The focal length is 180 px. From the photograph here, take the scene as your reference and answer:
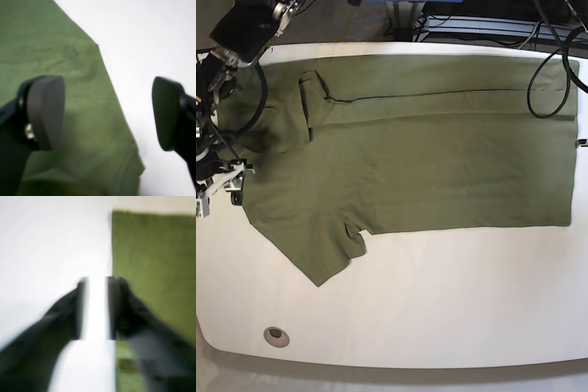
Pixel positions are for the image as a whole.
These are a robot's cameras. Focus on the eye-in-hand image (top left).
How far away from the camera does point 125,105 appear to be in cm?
24.5

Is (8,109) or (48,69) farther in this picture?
(48,69)

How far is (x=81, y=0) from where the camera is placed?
272 mm

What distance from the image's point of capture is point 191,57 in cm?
26.7

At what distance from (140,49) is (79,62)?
94 millimetres

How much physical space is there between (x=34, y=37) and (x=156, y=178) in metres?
0.250

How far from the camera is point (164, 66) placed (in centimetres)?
26.0

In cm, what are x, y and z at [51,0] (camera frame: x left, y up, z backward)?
(6.7, 14.2, -26.1)

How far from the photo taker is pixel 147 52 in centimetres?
26.4

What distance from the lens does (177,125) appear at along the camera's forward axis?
0.257ft

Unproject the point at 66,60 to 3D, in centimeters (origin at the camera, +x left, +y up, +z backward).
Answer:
(4.3, 5.2, -24.5)

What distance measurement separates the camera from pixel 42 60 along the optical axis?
0.796ft

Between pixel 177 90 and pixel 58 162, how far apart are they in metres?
0.187

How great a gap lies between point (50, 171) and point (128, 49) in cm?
19.6

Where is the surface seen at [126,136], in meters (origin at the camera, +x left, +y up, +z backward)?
(-0.039, -0.051, -0.235)

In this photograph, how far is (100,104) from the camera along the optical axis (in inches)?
9.47

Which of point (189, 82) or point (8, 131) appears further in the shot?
point (189, 82)

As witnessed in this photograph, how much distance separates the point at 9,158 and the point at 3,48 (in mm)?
209

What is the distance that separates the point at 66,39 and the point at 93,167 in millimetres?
176

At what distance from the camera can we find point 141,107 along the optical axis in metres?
0.246

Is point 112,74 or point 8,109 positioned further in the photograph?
point 112,74
